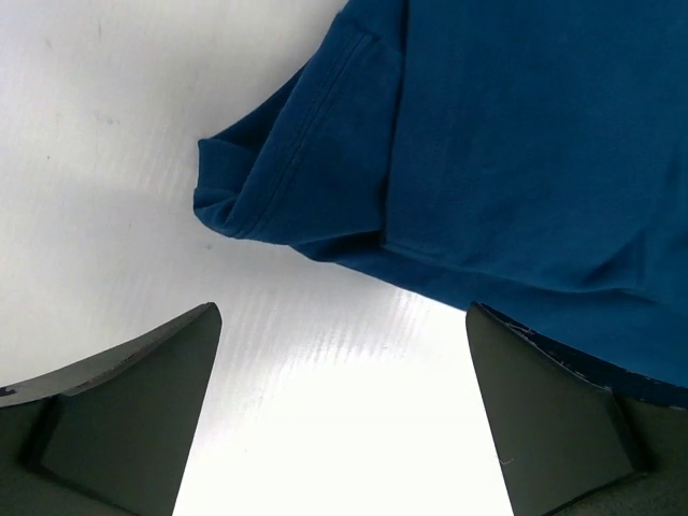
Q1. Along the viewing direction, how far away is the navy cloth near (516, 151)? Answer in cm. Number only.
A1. 18.4

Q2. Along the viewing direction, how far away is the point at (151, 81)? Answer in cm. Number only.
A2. 17.3

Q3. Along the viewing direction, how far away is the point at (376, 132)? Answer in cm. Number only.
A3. 17.1

